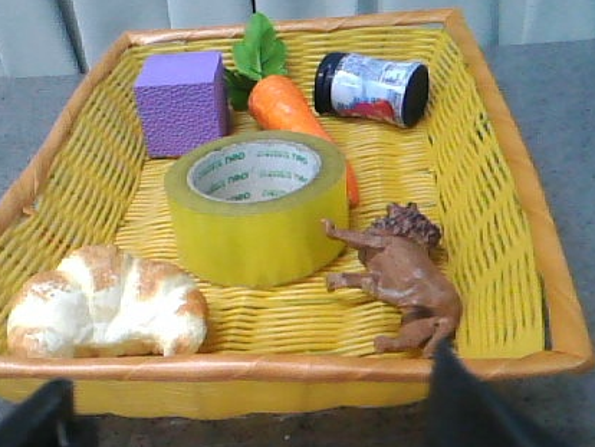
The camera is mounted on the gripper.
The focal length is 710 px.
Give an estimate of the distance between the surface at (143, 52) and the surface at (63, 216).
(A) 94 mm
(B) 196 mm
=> (B)
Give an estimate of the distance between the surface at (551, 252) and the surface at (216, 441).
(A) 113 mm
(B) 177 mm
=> (B)
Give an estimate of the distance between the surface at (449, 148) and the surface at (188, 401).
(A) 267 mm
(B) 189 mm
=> (A)
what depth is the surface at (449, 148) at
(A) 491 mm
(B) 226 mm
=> (A)
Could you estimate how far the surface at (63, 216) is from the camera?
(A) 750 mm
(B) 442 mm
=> (B)
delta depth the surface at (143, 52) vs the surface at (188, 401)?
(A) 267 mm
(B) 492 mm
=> (A)
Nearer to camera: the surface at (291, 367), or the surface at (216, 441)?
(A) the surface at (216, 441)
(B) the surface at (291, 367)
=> (B)
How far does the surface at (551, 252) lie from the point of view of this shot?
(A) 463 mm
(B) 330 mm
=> (B)
